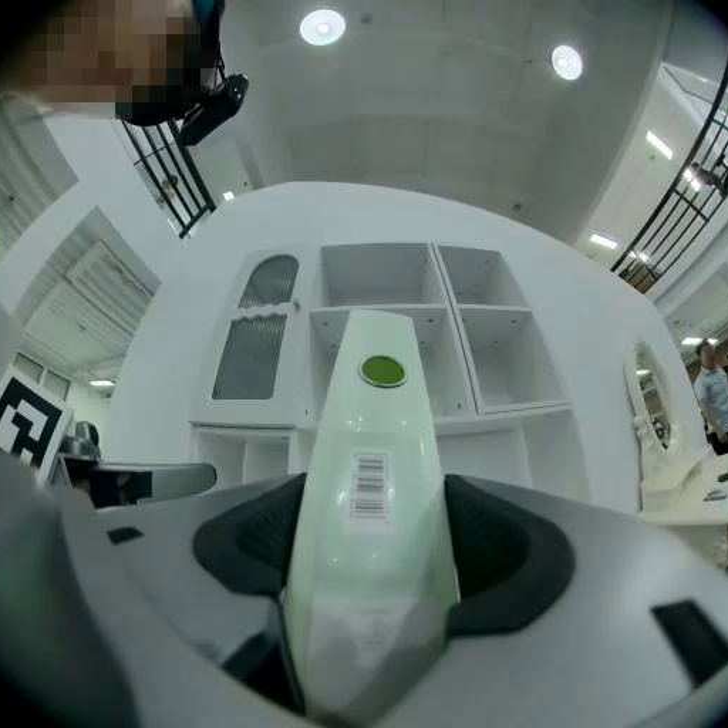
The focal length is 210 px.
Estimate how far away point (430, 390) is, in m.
0.718
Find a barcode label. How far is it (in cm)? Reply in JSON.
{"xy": [370, 504], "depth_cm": 7.2}
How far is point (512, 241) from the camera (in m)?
1.214
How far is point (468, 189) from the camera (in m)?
3.729
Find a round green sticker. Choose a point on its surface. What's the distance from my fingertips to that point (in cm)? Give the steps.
Where the fingertips would meet: at (363, 465), depth: about 10.7 cm
Round green sticker: at (380, 370), depth: about 11.9 cm
Forward = object depth - fingertip depth = 11.9 - 10.7 = 1.2 cm
Right of the fingertips: about 0.9 cm
Down from the fingertips: about -5.0 cm
Straight-line distance = sqrt(forward^2 + right^2 + down^2) = sqrt(1.2^2 + 0.9^2 + (-5.0)^2) = 5.2 cm
